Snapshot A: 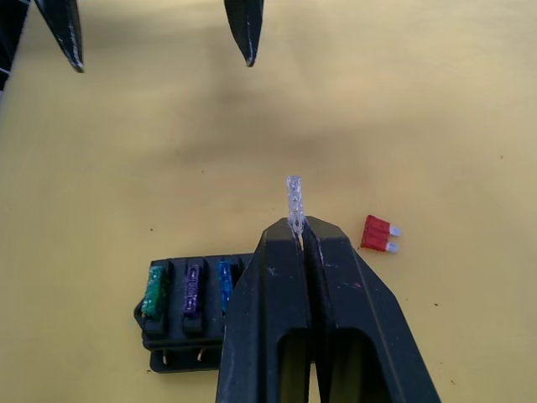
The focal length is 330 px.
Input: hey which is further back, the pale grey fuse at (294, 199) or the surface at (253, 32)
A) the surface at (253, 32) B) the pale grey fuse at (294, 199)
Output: A
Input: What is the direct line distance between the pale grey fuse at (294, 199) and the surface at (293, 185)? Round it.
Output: 1 centimetre
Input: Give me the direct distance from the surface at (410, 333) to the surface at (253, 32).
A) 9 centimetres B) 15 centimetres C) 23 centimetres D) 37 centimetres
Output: B
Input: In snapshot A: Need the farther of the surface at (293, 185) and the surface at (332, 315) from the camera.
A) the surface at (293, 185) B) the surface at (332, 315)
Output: A
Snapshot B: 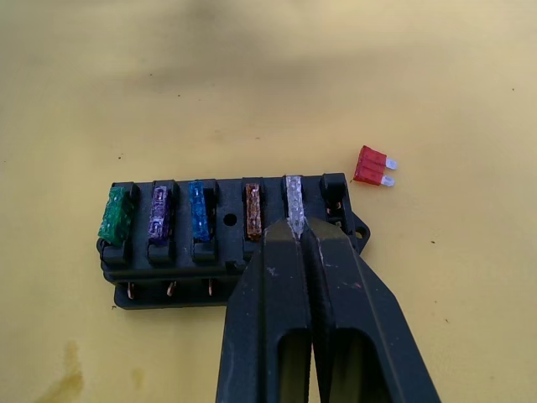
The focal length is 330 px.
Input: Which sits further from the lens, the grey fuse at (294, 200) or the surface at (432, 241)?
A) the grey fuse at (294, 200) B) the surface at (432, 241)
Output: B
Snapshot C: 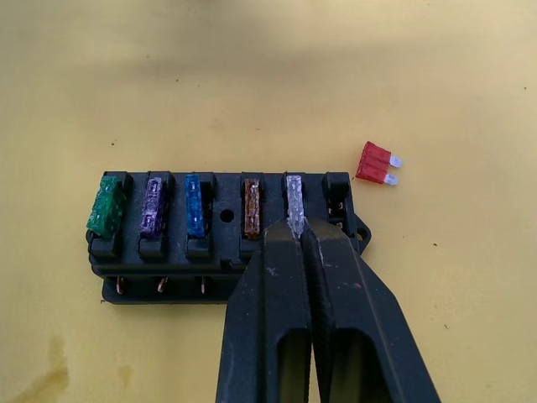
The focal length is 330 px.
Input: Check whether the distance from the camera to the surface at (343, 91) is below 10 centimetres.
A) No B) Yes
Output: A
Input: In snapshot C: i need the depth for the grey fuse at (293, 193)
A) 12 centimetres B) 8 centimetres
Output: A
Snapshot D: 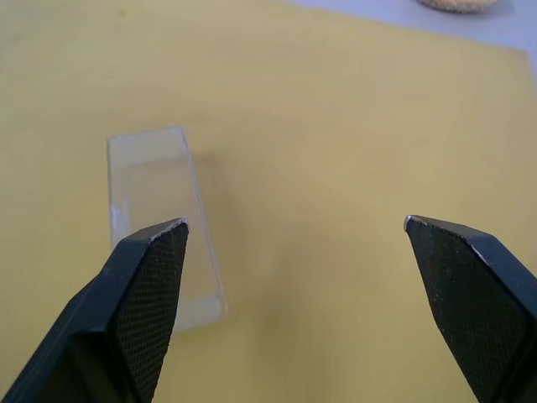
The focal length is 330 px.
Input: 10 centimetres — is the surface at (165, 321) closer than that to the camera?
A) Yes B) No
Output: A
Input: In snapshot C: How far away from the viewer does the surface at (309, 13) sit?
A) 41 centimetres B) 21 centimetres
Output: B
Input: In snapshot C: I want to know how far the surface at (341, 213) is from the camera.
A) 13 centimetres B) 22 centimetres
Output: A
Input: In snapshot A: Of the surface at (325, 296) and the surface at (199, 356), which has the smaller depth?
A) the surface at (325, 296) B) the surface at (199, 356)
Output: A
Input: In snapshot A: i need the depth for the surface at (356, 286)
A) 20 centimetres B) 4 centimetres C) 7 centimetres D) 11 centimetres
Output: C
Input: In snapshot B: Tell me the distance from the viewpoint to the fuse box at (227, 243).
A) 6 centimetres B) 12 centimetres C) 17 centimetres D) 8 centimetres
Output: B
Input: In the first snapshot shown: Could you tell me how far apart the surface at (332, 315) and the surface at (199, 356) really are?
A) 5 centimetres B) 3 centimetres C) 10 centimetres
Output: C
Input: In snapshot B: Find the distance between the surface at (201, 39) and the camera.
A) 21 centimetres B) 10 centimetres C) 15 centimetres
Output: A
